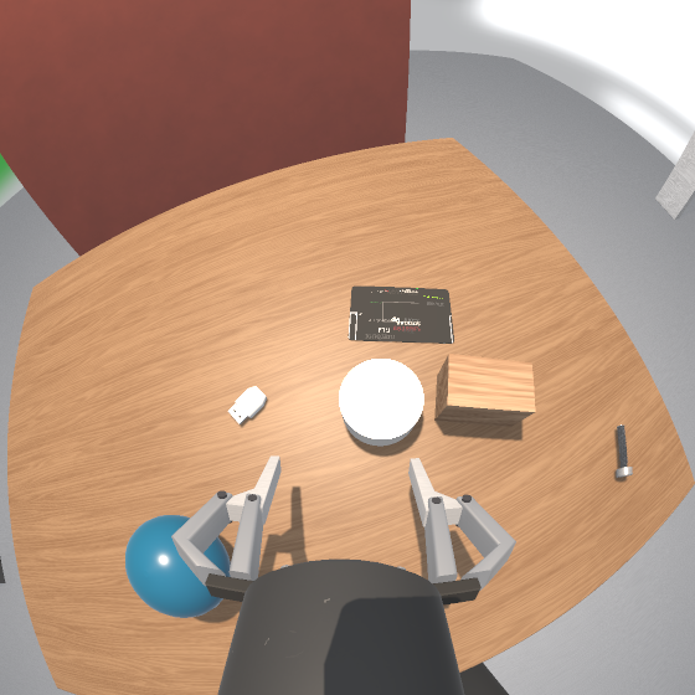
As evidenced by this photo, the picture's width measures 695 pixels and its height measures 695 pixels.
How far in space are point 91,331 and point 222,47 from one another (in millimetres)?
439

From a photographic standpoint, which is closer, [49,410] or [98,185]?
[49,410]

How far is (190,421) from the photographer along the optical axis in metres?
0.232

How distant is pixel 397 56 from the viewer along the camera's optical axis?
15.62 inches

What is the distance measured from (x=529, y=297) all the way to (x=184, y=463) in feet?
1.084

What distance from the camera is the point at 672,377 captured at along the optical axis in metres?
0.922

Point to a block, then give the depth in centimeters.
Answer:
(484, 391), 19.0 centimeters

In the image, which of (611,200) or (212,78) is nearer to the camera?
(212,78)

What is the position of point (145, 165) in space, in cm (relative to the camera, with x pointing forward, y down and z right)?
(42.2, -31.6, -35.0)

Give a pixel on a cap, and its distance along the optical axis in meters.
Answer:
(381, 401), 0.206 meters

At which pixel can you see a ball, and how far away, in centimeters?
(169, 571), 12.5 centimeters

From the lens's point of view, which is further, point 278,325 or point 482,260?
point 482,260

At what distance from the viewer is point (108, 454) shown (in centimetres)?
22.0

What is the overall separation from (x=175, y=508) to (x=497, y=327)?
29.9cm

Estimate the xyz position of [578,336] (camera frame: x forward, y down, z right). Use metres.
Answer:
(0.246, -0.010, 0.215)

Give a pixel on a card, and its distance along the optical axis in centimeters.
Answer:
[400, 315], 26.4 centimeters

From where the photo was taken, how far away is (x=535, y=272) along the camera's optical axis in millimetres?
281

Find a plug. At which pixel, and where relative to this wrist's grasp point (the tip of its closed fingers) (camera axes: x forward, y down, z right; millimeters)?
[247,403], offset (56, -25, -73)

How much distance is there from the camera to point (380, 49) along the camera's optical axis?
0.378 metres

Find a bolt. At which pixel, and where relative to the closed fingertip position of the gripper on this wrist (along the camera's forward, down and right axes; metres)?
[622, 454], offset (0.013, 0.021, 0.227)

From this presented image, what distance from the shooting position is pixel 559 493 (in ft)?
0.622

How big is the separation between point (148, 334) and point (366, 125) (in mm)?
530

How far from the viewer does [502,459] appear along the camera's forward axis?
0.207 metres
